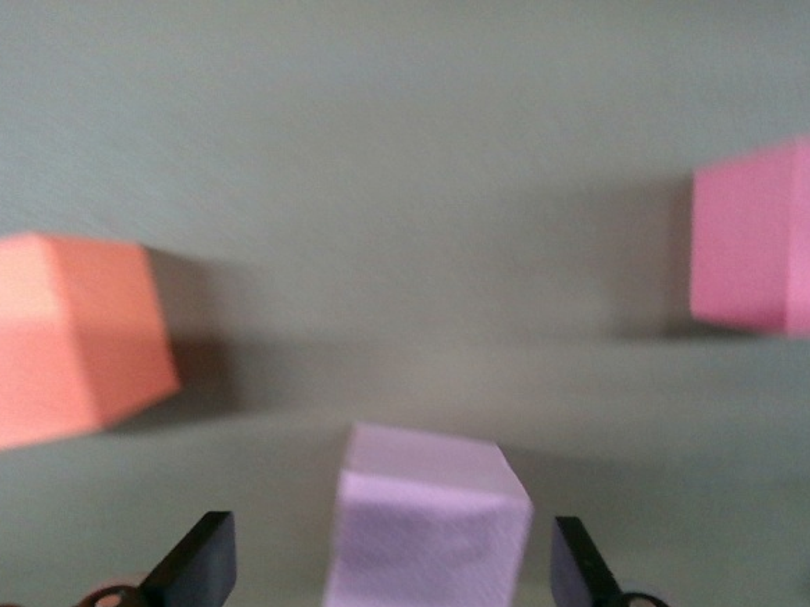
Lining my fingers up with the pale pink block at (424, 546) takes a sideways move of one centimetre right.
